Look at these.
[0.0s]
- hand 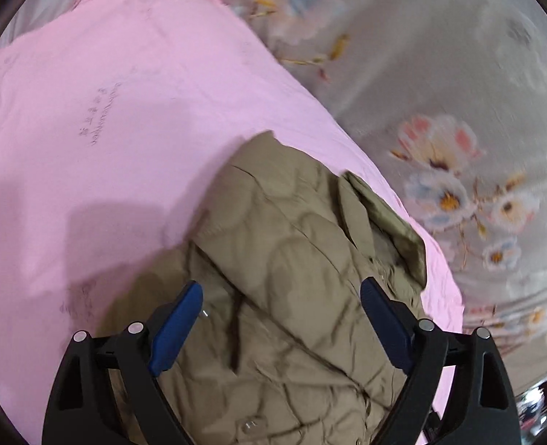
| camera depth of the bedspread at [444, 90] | 28.5 cm. |
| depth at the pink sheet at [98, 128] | 14.4 cm. |
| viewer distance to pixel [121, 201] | 14.9 cm. |
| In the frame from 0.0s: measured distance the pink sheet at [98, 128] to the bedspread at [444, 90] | 54.1 cm. |
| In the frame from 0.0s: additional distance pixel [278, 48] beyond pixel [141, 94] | 20.5 cm. |
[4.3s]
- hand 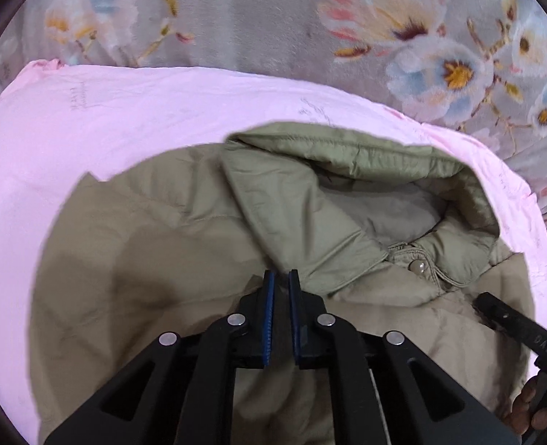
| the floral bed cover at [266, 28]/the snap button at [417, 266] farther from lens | The floral bed cover. |
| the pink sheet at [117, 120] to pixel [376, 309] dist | 29.2 cm. |
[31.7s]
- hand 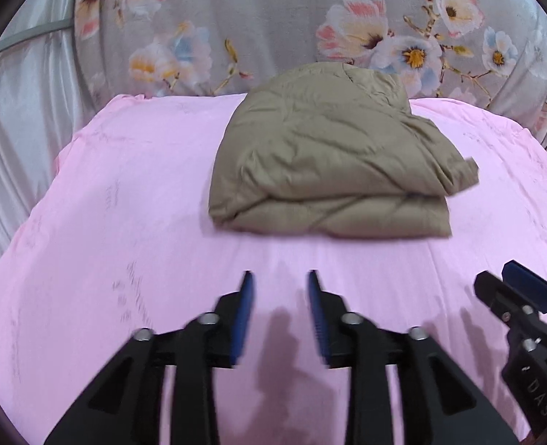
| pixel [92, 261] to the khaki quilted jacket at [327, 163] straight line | 27.3 cm. |
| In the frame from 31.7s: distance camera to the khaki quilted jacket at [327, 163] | 15.9 cm. |
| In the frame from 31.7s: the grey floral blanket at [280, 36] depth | 38.5 cm. |
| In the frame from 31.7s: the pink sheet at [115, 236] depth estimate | 22.4 cm. |
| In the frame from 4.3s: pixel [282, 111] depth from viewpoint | 22.1 cm. |
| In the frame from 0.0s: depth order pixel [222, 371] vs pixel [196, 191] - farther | Pixel [196, 191]. |
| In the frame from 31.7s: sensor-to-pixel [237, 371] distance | 12.2 cm. |
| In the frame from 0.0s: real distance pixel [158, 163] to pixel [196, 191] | 4.4 cm. |
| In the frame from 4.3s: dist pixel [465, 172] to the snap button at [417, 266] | 10.2 cm. |
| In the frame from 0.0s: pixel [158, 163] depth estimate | 17.6 cm. |
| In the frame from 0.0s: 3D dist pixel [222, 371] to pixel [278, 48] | 55.3 cm. |
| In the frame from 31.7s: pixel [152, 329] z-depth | 14.4 cm. |
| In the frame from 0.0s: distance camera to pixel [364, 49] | 31.1 cm. |
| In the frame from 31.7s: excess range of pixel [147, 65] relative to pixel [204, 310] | 28.5 cm. |
